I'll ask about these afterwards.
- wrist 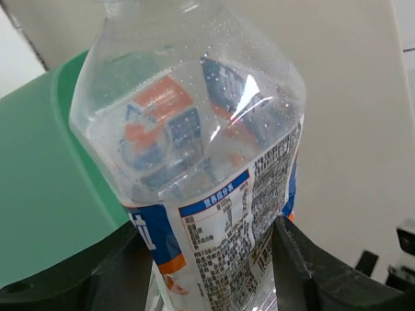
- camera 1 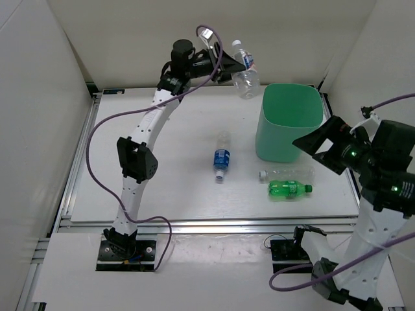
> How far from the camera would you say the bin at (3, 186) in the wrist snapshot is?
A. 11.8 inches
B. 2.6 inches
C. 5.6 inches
A.
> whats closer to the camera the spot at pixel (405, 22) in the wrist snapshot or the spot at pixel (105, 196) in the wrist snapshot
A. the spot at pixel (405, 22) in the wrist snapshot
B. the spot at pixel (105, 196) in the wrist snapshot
B.
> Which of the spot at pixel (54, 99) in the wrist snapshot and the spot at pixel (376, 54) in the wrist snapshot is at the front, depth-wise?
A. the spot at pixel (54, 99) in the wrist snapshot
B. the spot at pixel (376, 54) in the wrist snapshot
A.
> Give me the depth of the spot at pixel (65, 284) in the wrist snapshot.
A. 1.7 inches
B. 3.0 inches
B.
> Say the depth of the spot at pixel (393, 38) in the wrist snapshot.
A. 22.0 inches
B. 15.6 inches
A.
